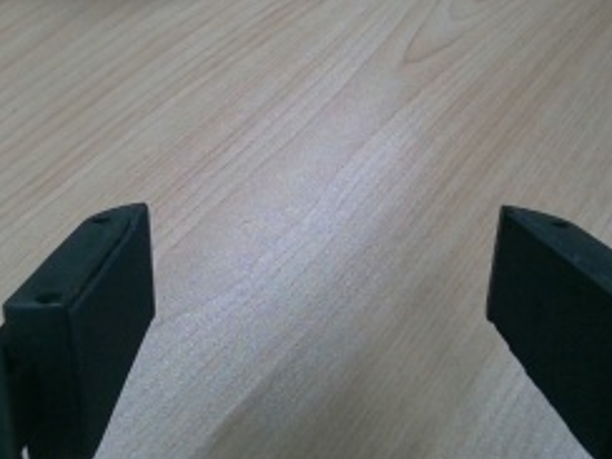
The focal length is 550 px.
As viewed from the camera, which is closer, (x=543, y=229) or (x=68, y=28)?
(x=543, y=229)

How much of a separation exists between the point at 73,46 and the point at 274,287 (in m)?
0.130

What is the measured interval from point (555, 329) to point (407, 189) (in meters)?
0.081

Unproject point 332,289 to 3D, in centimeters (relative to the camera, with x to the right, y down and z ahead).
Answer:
(0.7, 1.6, 14.4)

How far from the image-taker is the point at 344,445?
12.3cm

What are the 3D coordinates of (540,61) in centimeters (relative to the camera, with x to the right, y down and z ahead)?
(8.0, -5.8, 19.0)

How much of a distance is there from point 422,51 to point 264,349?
0.122 metres

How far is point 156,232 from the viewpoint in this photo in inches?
6.08

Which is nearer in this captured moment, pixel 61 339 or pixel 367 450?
pixel 61 339

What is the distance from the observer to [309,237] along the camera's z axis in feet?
0.500

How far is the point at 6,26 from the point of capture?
0.209 meters

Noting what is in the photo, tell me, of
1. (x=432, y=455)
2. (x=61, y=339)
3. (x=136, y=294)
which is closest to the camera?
(x=61, y=339)

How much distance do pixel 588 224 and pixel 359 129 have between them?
7.1 centimetres

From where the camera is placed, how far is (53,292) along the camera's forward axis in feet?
0.227

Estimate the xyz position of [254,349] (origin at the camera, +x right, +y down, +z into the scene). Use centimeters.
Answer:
(-1.3, 3.0, 13.5)

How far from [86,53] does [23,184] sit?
6.2 centimetres

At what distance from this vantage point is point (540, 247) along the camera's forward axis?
0.288 ft

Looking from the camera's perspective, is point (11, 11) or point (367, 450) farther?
point (11, 11)

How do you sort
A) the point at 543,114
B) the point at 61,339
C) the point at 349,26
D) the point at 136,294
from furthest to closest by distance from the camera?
the point at 349,26
the point at 543,114
the point at 136,294
the point at 61,339

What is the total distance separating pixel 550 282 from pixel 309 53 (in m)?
0.135

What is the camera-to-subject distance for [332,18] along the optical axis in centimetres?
20.6

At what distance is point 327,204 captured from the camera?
0.158 metres

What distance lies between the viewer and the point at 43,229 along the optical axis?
0.155 m
